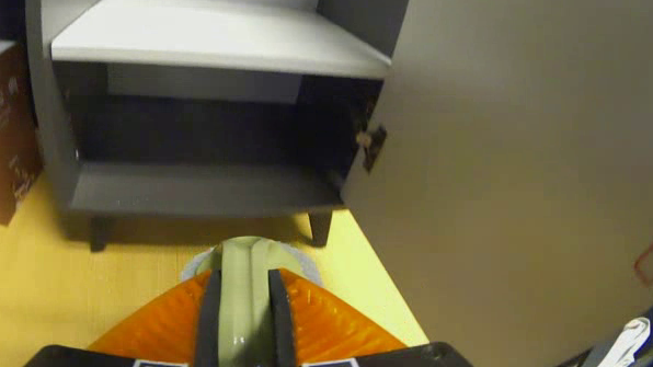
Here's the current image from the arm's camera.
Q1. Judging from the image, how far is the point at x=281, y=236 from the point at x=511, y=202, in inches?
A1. The distance is about 14.5 in.

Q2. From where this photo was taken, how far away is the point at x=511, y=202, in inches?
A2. About 9.4 in from the camera.

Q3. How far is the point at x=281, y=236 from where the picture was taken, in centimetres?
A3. 53.6 cm or so.

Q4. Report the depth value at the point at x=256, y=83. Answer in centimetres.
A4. Somewhere near 56.1 cm.

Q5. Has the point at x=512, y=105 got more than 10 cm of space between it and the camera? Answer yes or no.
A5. yes

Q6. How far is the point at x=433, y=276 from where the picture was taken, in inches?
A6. Its depth is about 12.3 in.

